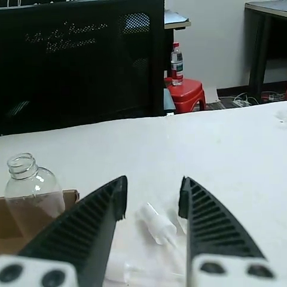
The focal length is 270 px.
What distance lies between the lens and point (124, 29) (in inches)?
21.62

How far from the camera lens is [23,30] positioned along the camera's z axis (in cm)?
52.3

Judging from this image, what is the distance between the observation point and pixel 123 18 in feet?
1.76

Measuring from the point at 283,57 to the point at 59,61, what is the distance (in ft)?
5.39

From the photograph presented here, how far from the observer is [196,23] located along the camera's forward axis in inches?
68.82

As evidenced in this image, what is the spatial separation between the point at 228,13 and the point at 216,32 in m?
0.13

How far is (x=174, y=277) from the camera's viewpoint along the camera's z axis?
0.755 feet

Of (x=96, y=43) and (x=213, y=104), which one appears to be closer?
(x=96, y=43)

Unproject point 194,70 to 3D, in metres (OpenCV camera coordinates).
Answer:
(0.356, -0.517, 1.920)

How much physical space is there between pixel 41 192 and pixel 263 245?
0.20 m

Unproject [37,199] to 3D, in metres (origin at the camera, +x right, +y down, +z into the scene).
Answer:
(-0.081, 0.043, 0.205)

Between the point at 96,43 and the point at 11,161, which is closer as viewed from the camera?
the point at 11,161

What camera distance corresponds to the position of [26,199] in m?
0.20

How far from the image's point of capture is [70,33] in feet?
1.77

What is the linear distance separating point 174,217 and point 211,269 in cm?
21.2

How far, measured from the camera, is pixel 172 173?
34.5cm

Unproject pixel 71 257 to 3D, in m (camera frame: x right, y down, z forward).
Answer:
(-0.022, 0.035, 0.084)

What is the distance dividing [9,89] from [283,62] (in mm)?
1737

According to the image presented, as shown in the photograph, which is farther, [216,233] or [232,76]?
[232,76]

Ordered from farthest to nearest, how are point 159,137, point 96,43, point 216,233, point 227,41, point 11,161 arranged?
1. point 227,41
2. point 96,43
3. point 159,137
4. point 11,161
5. point 216,233

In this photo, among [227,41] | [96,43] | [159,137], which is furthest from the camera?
[227,41]

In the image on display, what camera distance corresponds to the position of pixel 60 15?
51.6 cm

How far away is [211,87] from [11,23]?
5.527 feet
